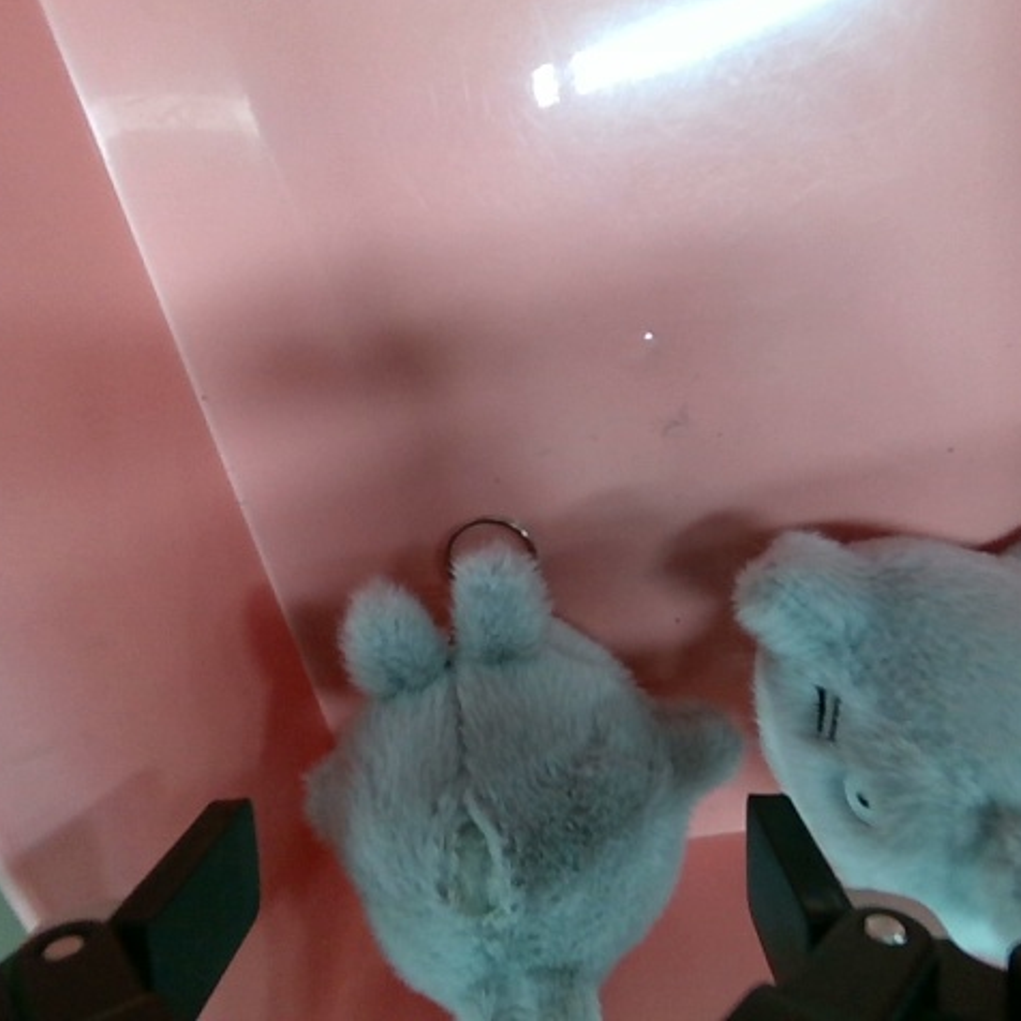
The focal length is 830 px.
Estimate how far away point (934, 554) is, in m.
0.175
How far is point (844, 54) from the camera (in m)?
0.167
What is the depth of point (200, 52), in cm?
17.3
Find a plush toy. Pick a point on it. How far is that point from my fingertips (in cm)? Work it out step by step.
Where the fingertips would meet: at (501, 811), depth ≈ 16.4 cm
Plush toy: at (505, 796), depth ≈ 17.0 cm
Forward = object depth − fingertip depth = 17.0 − 16.4 = 0.6 cm
Right of the fingertips ≈ 0.0 cm
Down from the fingertips ≈ -0.1 cm
Distance = √(forward² + right² + down²) = √(0.6² + 0.0² + (-0.1)²) = 0.6 cm
